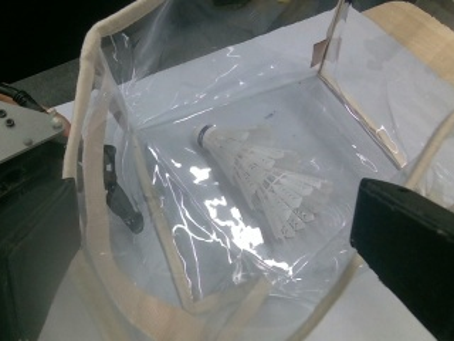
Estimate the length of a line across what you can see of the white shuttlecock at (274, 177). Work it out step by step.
True span ≈ 12.2 cm
Opposite edges: (234, 129), (310, 219)
Apparent span = sqrt((310 - 234)^2 + (219 - 129)^2) = 118 px
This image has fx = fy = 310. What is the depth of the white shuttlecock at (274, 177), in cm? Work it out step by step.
Distance from the camera = focal length * true span / apparent span = 310 * 12.2 / 118 = 32.1 cm
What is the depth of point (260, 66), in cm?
38.8
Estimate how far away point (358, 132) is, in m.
0.32
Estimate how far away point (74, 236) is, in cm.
8.8
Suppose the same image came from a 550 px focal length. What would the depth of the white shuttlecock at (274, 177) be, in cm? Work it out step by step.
Distance from the camera = focal length * true span / apparent span = 550 * 12.2 / 118 = 56.9 cm
